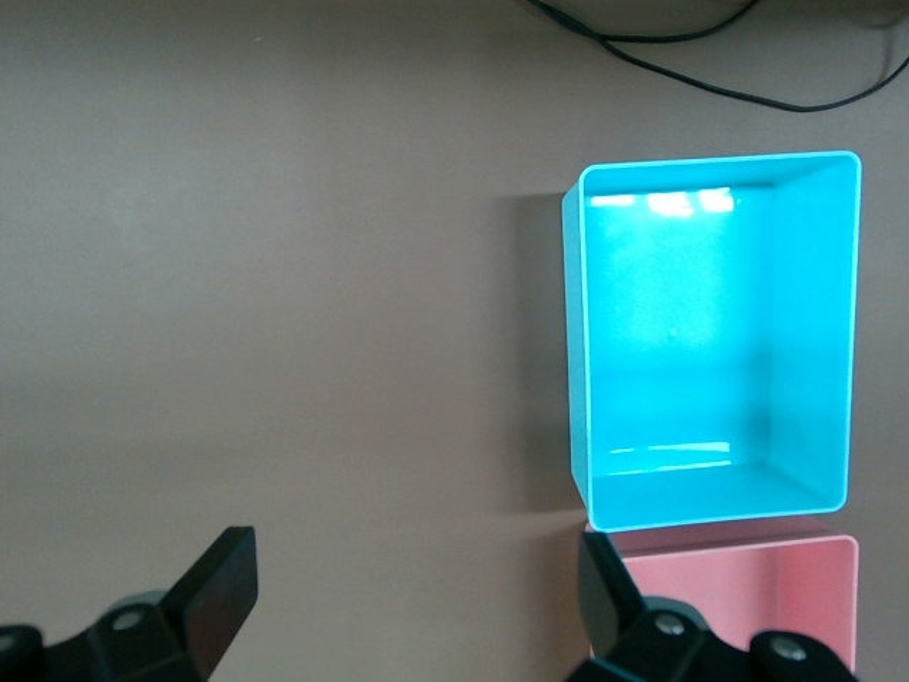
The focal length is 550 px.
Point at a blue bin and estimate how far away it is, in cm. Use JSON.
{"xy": [712, 266], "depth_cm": 56.1}
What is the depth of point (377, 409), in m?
0.563
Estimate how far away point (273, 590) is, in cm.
58.7
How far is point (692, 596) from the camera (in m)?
0.612
